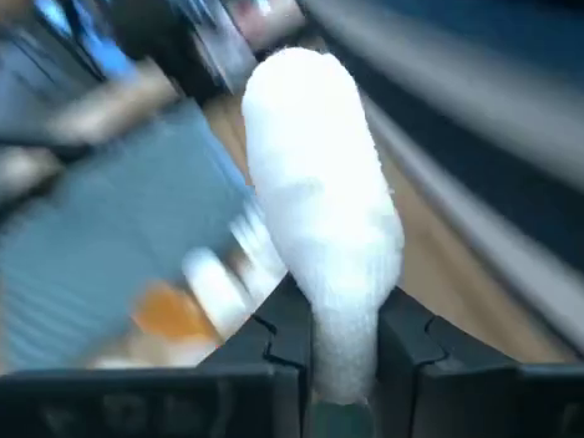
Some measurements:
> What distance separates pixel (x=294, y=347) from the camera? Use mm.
64 millimeters
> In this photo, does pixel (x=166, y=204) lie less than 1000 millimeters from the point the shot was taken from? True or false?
true
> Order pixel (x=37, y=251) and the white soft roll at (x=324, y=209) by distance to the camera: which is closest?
the white soft roll at (x=324, y=209)
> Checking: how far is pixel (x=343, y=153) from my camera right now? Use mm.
88 millimeters
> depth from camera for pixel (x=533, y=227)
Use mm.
306 millimeters
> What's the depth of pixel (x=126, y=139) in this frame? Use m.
0.519 meters
